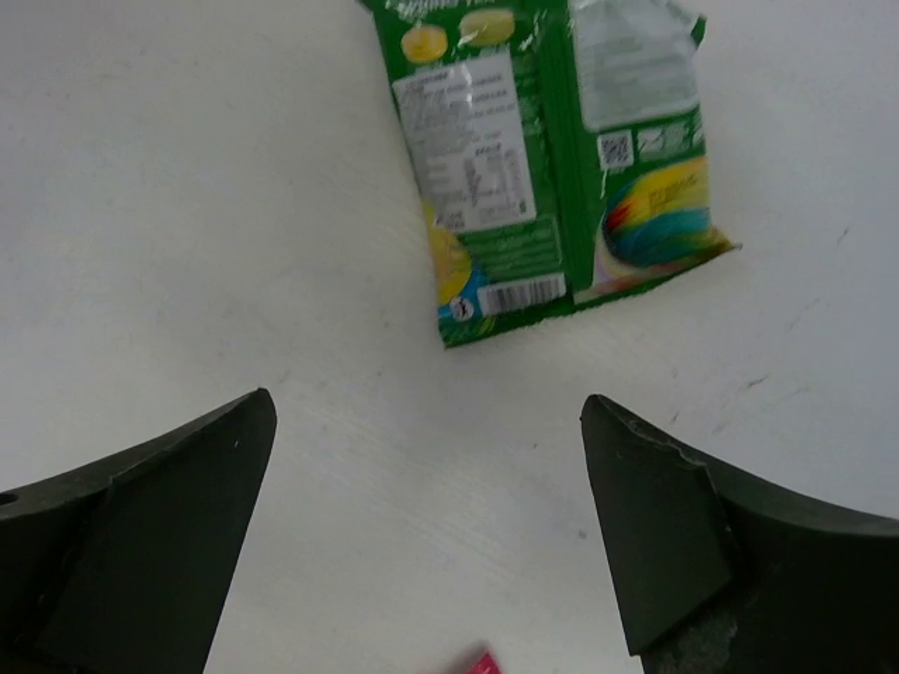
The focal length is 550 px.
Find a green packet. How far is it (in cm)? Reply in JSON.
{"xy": [551, 118], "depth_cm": 19.7}
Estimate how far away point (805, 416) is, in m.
0.262
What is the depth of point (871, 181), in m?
0.248
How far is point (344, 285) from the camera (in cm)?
25.8
